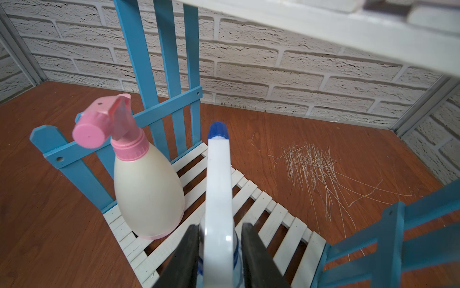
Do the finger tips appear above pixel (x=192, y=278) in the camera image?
Yep.
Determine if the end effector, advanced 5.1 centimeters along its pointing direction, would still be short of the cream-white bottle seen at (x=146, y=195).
yep
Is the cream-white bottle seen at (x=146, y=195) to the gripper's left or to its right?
Should be left.
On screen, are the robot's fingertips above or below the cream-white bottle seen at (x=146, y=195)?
In the photo, the robot's fingertips are below the cream-white bottle seen at (x=146, y=195).
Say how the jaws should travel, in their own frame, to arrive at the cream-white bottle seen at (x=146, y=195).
Shift 8.9 centimeters left, 4.9 centimeters down and 8.0 centimeters forward.
